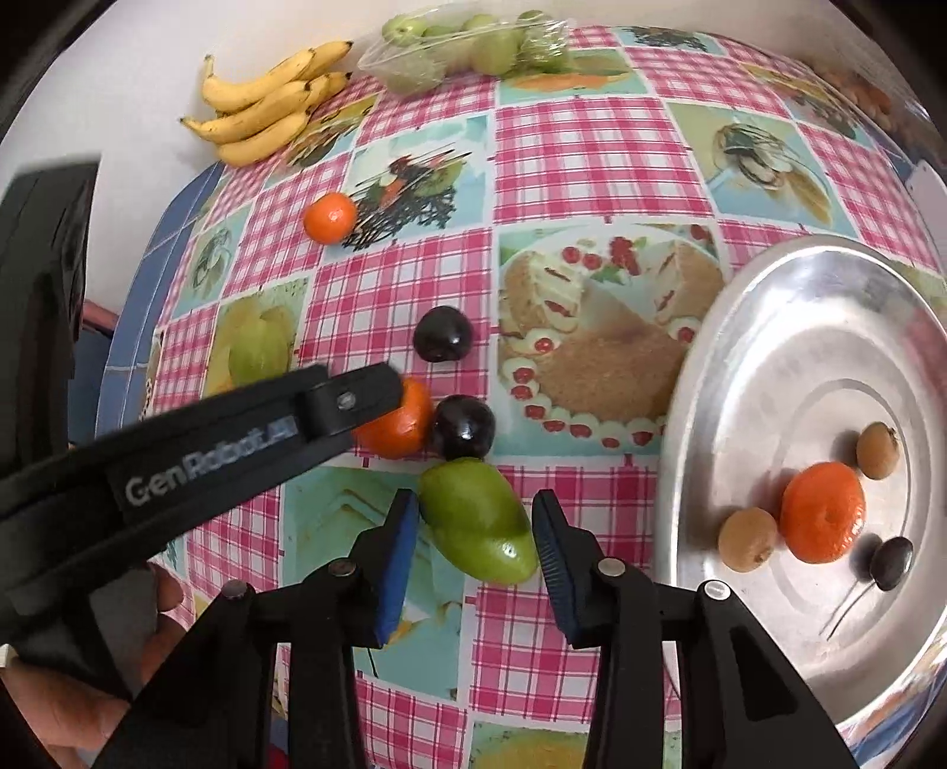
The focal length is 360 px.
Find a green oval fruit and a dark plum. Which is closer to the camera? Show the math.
Green oval fruit: at (476, 523), depth ≈ 11.4 cm
Dark plum: at (462, 426), depth ≈ 14.0 cm
Depths: 11.4 < 14.0
Closer to the camera: green oval fruit
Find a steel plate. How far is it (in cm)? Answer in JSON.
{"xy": [769, 354], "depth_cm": 12.0}
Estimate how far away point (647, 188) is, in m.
0.156
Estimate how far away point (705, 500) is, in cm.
11.8
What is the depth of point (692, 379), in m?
0.105
